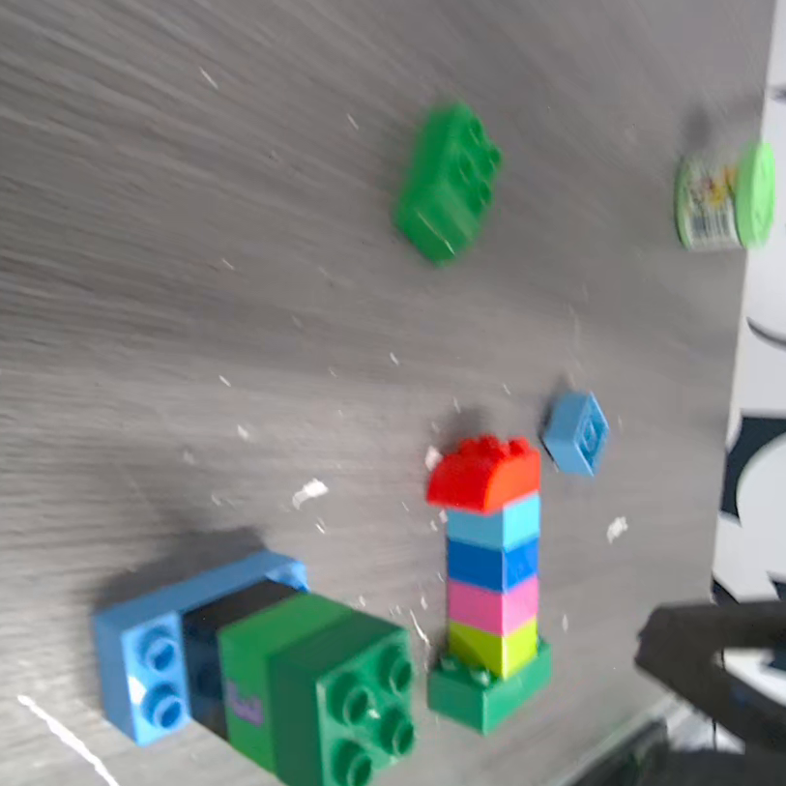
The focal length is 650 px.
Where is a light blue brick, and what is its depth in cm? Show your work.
Location: (500, 529)
Opposite edges: (448, 536), (540, 518)
Size in the image = sqrt((540 - 448)^2 + (536 - 518)^2) = 94 px
Real size ≈ 4.3 cm
Depth = focal length * real size / size in the image = 650 * 4.3 / 94 = 29.7 cm
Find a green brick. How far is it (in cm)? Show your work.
Location: (442, 206)
Opposite edges: (409, 170), (489, 197)
Size in the image = sqrt((489 - 409)^2 + (197 - 170)^2) = 84 px
Real size ≈ 3.3 cm
Depth = focal length * real size / size in the image = 650 * 3.3 / 84 = 25.5 cm
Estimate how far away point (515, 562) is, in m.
0.294
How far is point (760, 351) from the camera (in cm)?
71.3
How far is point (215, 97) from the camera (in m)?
0.192
